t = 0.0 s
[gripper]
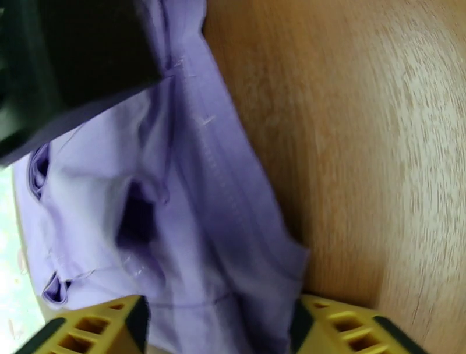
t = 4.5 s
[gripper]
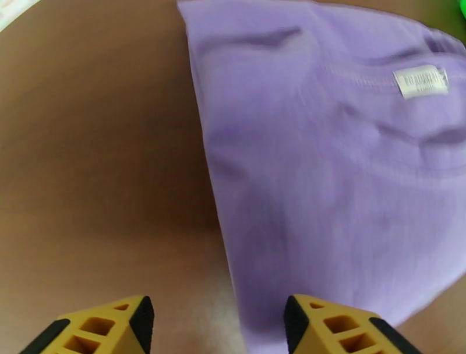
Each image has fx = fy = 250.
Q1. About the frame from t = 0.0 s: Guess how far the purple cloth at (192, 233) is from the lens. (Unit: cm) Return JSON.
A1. {"answer_cm": 10.4}

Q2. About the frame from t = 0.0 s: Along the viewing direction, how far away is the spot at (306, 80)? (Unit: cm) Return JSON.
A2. {"answer_cm": 8.1}

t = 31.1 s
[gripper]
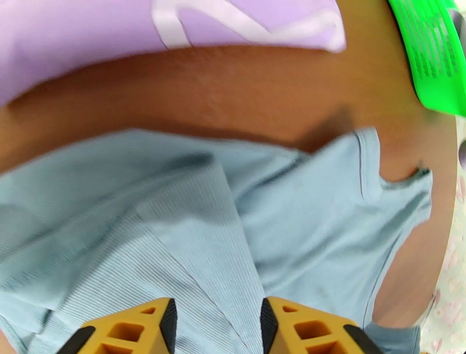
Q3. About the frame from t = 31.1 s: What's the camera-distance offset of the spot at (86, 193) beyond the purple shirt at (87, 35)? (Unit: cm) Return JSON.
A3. {"answer_cm": 4.1}

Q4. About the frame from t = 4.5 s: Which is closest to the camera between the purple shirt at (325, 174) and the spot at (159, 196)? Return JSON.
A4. {"answer": "purple shirt at (325, 174)"}

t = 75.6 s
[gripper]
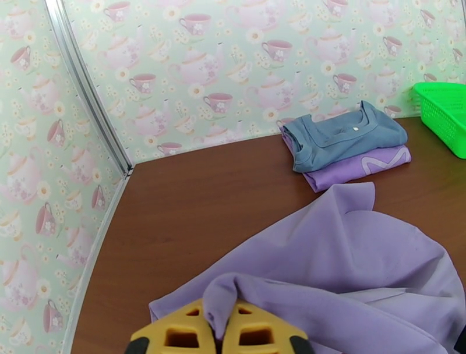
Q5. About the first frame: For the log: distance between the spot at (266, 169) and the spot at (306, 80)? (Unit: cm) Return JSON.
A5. {"answer_cm": 3.8}

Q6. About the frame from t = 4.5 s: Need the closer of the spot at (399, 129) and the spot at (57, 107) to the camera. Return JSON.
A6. {"answer": "spot at (399, 129)"}

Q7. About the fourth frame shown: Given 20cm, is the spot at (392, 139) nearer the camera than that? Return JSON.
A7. {"answer": false}

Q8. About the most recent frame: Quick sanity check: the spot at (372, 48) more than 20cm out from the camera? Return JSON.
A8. {"answer": true}

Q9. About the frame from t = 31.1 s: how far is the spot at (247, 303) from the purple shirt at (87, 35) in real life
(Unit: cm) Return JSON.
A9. {"answer_cm": 17.6}

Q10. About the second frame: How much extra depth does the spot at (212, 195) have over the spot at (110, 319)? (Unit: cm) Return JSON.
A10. {"answer_cm": 6.5}

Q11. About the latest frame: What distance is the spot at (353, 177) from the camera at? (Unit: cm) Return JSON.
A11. {"answer_cm": 38.0}

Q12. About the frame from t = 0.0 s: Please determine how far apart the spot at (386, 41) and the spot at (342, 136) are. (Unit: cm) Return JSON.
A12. {"answer_cm": 4.4}

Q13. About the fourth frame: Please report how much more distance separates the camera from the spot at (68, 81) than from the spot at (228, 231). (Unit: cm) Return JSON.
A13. {"answer_cm": 6.8}

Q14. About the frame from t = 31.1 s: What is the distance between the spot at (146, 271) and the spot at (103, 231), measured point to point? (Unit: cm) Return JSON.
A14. {"answer_cm": 3.2}

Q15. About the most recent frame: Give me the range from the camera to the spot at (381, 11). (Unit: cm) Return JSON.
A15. {"answer_cm": 36.0}

